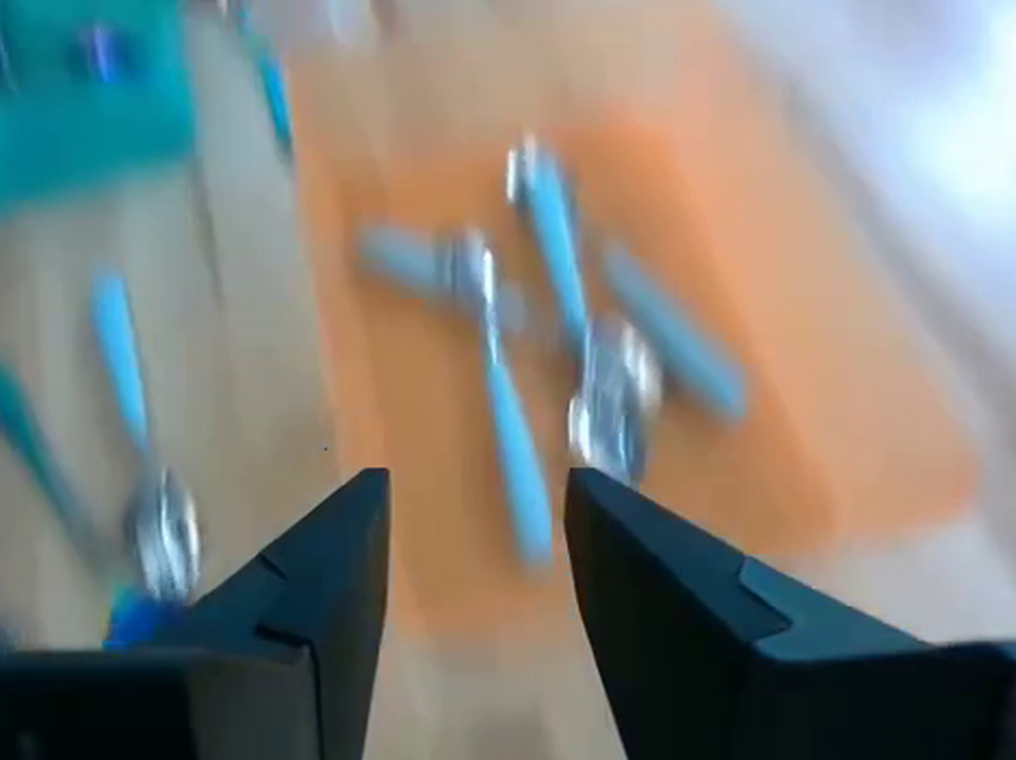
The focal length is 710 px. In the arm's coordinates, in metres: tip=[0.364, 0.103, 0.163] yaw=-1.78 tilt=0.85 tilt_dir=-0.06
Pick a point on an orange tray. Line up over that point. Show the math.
Orange tray: pixel (843, 464)
Spot straight below the gripper: (532, 646)
Gap right in the image ≈ 0.125 m
Gap up in the image ≈ 0.064 m
Image right, in the arm's axes = (cos(yaw), sin(yaw)) = (cos(-1.78), sin(-1.78)) = (-0.208, -0.978)
Image up, in the arm's axes = (-sin(yaw), cos(yaw)) = (0.978, -0.208)
Move = gap right · image right + gap up · image up = 0.125 · (-0.208, -0.978) + 0.064 · (0.978, -0.208) = (0.037, -0.136) m
New position = tip + move = (0.364, 0.103) + (0.037, -0.136) = (0.401, -0.033) m
Distance to move = √(0.037² + (-0.136)²) = 0.141 m
Lined up already (within 0.02 m)? 0.141 ≥ 0.02, so no
